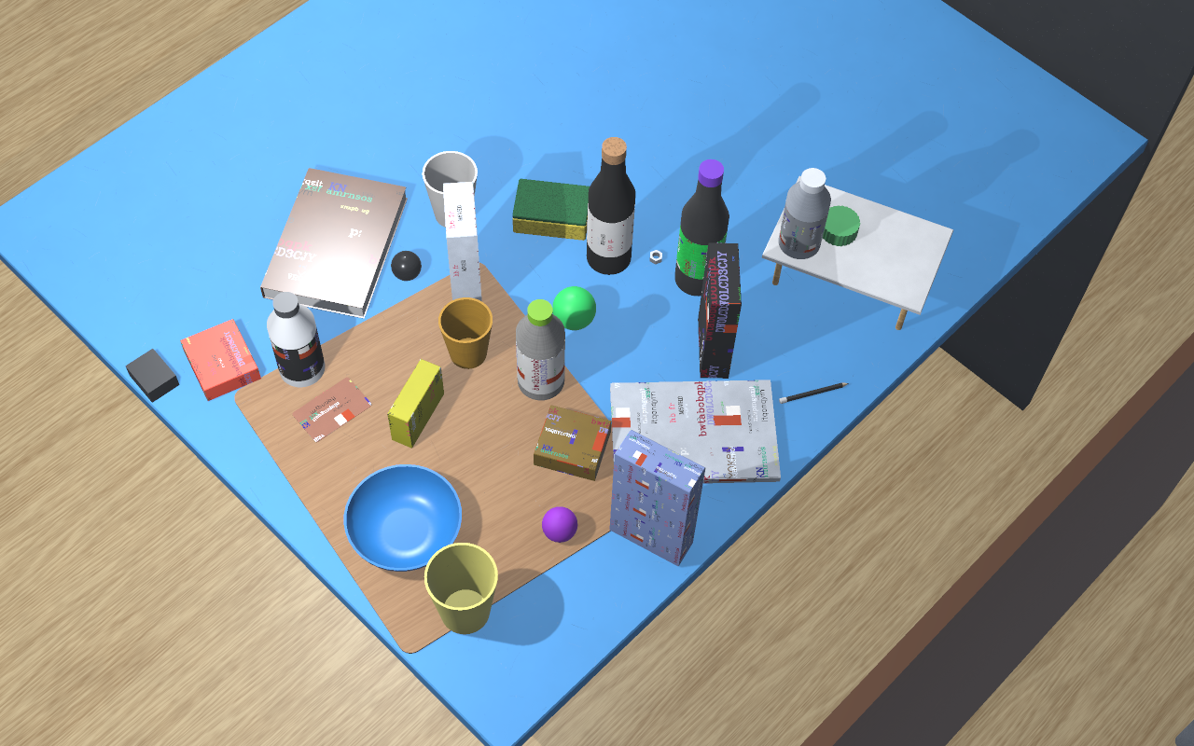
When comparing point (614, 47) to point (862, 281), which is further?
point (614, 47)

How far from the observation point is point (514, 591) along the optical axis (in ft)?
6.306

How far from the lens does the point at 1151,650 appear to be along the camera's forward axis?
2710mm

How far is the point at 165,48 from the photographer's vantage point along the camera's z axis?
334.5 cm

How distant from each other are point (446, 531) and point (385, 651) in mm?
801

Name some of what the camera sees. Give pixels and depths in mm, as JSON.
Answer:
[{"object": "cup", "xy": [462, 586], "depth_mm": 1908}]

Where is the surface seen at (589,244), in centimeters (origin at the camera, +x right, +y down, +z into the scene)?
(-1.0, -16.8, 213.1)

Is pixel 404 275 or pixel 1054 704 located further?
pixel 1054 704

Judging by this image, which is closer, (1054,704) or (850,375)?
(850,375)

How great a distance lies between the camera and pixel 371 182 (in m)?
2.198

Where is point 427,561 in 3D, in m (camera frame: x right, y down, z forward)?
(-0.197, 0.220, 1.894)

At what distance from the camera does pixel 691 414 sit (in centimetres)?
203.6

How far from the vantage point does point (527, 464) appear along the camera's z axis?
200.7 centimetres

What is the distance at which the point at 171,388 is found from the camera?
6.725 ft

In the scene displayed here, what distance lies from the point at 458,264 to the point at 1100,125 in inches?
37.79

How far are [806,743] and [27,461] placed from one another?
1.865 m

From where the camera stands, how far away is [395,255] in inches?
83.80

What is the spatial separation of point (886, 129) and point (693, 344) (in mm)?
461
